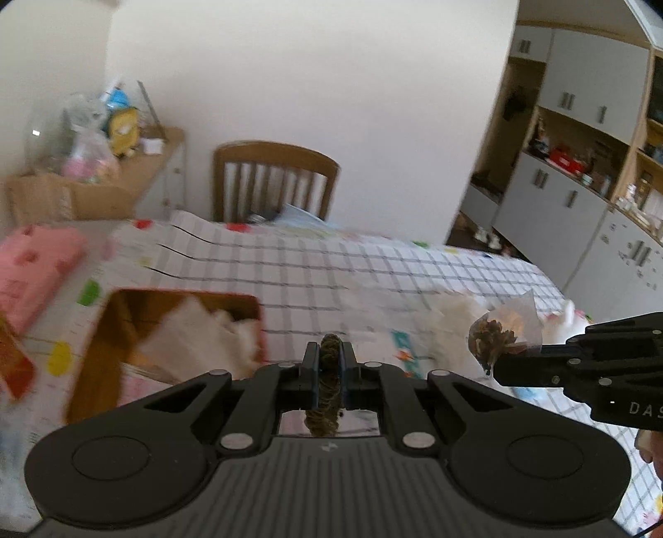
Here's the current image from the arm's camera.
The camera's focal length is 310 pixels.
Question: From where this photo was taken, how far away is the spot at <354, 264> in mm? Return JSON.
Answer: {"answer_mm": 554}

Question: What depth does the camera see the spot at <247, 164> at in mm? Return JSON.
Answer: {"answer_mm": 1094}

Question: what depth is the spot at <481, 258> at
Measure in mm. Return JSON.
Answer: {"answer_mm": 691}

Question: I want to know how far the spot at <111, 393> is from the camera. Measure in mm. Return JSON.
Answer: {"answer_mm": 260}

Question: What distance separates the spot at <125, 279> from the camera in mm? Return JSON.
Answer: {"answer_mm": 396}

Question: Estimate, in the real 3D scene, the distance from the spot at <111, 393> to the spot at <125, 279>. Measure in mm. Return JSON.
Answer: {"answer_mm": 196}

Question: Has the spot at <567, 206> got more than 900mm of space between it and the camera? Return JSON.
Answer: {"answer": true}

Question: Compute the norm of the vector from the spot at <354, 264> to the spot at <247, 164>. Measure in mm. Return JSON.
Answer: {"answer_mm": 762}

